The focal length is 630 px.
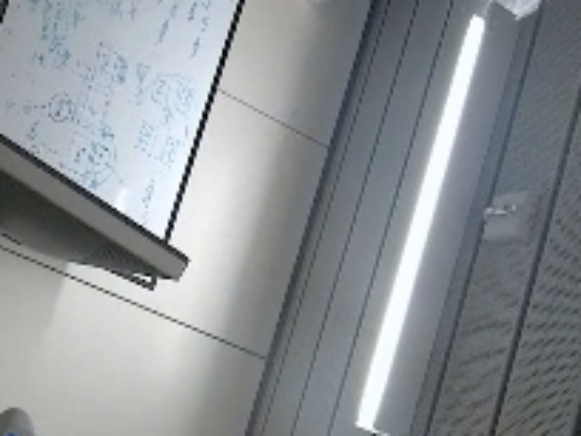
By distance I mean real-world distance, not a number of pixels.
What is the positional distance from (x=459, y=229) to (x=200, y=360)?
97.7 centimetres

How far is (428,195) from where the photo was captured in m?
2.088

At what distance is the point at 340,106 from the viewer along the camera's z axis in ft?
9.586

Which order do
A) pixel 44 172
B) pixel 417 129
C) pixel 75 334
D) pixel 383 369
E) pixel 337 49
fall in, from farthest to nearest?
pixel 337 49, pixel 417 129, pixel 75 334, pixel 383 369, pixel 44 172

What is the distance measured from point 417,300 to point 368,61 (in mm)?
1225

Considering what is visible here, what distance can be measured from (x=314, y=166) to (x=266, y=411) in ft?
3.106

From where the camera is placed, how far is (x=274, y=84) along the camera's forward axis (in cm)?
275.6

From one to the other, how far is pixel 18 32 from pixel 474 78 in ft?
4.430

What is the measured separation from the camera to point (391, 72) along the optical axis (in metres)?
2.757

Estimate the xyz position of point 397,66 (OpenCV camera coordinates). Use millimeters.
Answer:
(350, -501, 2745)

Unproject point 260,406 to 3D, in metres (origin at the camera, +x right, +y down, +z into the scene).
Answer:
(-0.111, 0.684, 2.526)

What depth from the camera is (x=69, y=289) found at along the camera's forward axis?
86.93 inches

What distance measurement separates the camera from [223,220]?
2.565 m

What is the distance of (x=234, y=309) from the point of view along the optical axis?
8.362 feet

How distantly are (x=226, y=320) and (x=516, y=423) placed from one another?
1118 mm

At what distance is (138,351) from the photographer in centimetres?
232.0

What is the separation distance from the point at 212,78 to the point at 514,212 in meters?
0.985

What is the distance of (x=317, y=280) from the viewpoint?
258.2 cm

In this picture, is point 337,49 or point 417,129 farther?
point 337,49

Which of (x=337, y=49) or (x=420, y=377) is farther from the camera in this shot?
(x=337, y=49)

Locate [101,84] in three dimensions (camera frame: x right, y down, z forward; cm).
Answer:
(-60.4, -40.6, 204.3)

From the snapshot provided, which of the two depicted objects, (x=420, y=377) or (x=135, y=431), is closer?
(x=420, y=377)

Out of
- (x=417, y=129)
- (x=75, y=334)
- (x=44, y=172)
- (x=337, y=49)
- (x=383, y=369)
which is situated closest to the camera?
(x=44, y=172)
